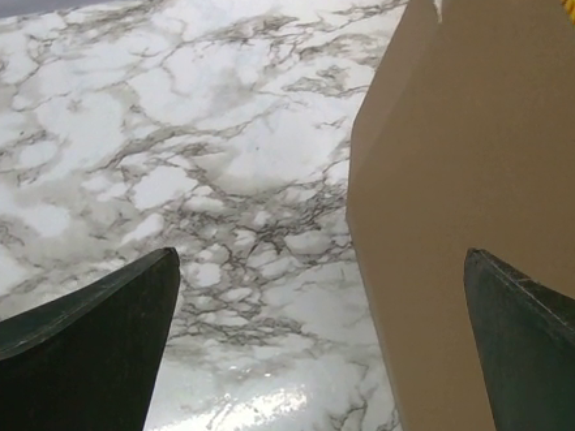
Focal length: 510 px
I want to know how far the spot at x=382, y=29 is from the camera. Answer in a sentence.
Looking through the camera, the spot at x=382, y=29 is about 55.9 cm away.

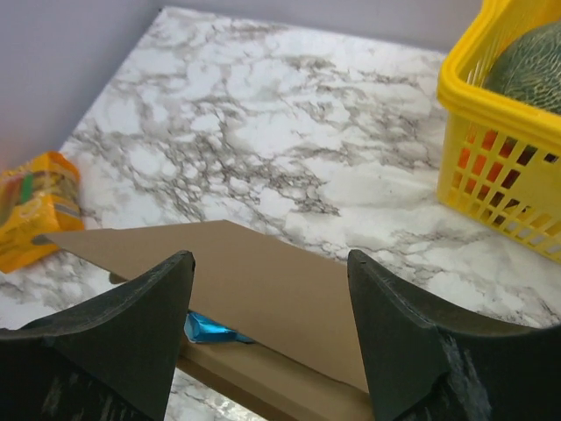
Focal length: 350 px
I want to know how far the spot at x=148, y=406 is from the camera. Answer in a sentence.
Looking through the camera, the spot at x=148, y=406 is about 9.8 cm away.

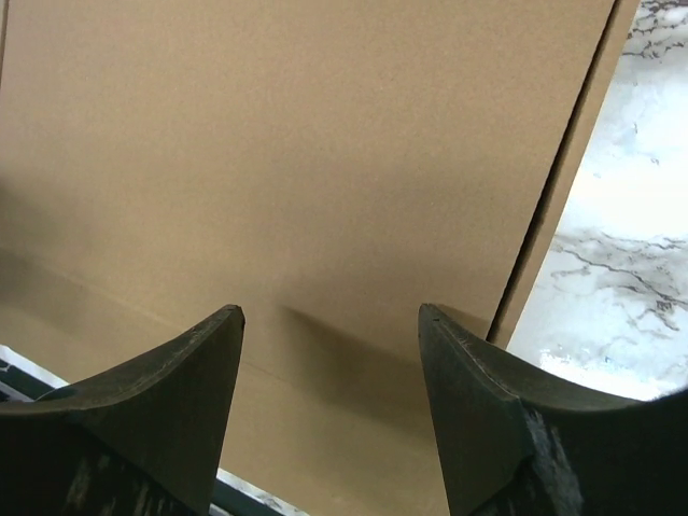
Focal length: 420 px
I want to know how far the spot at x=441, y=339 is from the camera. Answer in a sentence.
Looking through the camera, the spot at x=441, y=339 is about 11.4 cm away.

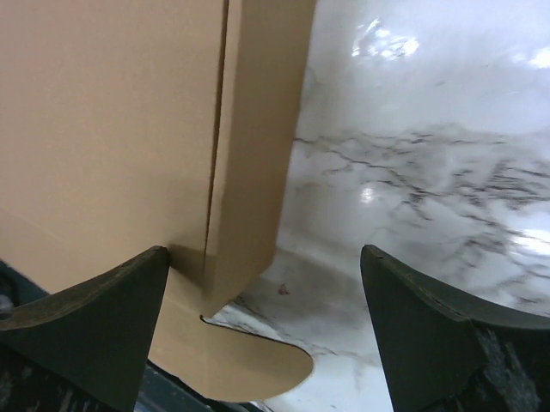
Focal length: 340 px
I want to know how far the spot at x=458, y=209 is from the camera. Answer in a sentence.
Looking through the camera, the spot at x=458, y=209 is about 14.6 cm away.

